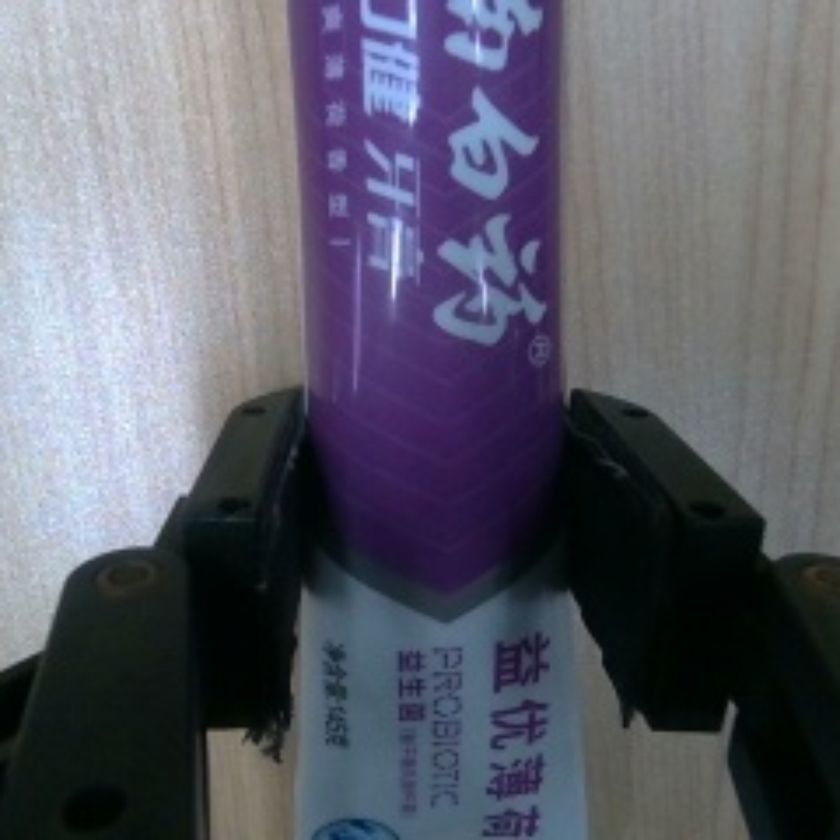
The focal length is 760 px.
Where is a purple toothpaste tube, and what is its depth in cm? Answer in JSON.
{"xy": [439, 726], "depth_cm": 8.1}
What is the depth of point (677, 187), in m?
0.103
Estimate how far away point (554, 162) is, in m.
0.072
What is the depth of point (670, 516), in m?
0.069
